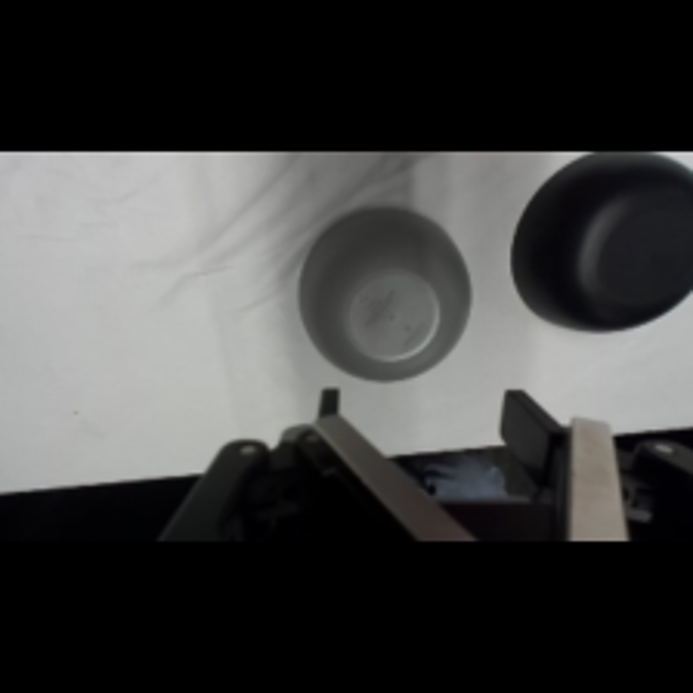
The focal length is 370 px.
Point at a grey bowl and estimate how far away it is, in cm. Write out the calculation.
Pixel: (385, 295)
Edge pixels: (385, 208), (385, 378)
Size in pixels = 378 - 208 = 170 px
Actual size ~ 16.1 cm
Distance from the camera = focal length * actual size / size in pixels = 370 * 16.1 / 170 = 35.0 cm
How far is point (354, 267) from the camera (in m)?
0.326
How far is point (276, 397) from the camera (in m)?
0.427
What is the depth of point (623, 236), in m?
0.323
